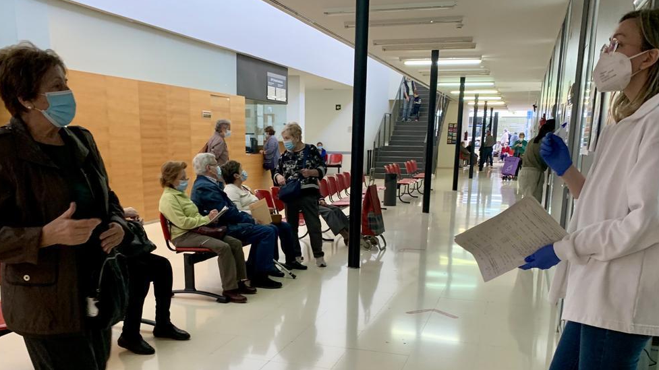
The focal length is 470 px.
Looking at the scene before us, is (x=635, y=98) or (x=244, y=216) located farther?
(x=244, y=216)

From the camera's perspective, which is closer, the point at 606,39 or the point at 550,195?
the point at 606,39

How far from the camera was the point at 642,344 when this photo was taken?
136 centimetres

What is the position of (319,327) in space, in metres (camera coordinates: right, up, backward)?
(-0.08, -1.13, -3.72)

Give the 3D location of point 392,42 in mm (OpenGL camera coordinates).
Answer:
(1116, 2517, -8485)

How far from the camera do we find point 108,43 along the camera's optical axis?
7.61 meters

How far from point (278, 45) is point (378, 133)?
22.4ft

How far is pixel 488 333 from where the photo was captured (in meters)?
3.65

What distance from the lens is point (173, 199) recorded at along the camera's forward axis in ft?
13.4

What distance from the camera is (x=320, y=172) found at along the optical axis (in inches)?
214

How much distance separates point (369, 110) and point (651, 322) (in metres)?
16.9

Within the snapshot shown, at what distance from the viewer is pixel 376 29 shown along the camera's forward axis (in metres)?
7.42

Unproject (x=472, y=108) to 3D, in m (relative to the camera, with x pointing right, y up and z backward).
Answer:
(8.53, 4.57, -28.67)

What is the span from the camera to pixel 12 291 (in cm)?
156

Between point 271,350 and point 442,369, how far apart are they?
46.4 inches

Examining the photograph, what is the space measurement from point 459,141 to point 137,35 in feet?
29.2

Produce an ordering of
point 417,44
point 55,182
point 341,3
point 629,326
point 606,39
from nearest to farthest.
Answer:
point 629,326 < point 55,182 < point 606,39 < point 341,3 < point 417,44

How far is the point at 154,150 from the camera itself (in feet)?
27.0

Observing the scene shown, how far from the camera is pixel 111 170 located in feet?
24.0

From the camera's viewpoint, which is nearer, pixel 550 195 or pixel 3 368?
pixel 3 368

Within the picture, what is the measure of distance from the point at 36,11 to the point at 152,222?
11.6 feet

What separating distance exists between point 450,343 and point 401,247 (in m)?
3.03

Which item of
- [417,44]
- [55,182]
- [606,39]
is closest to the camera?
[55,182]
